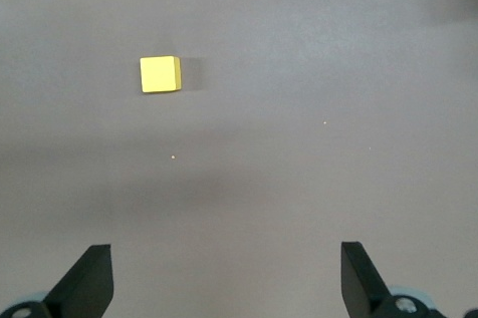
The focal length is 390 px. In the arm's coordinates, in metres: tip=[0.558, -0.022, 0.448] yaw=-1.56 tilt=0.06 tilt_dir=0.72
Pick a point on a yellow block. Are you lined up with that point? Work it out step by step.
Yellow block: at (161, 74)
Where the gripper would land: (255, 127)
Offset right in the picture: about -0.133 m
Offset up in the picture: about 0.084 m
Picture right, in the arm's axes = (cos(yaw), sin(yaw)) = (cos(-1.56), sin(-1.56)) = (0.011, -1.000)
Picture up, in the arm's axes = (-sin(yaw), cos(yaw)) = (1.000, 0.011)
Move = offset right * picture right + offset up * picture up = -0.133 * (0.011, -1.000) + 0.084 * (1.000, 0.011) = (0.083, 0.134) m
Target = tip + move = (0.558, -0.022) + (0.083, 0.134) = (0.641, 0.112) m
Length of the move = sqrt(0.083^2 + 0.134^2) = 0.158 m
Lined up (within 0.02 m)? 0.158 >= 0.02, so no
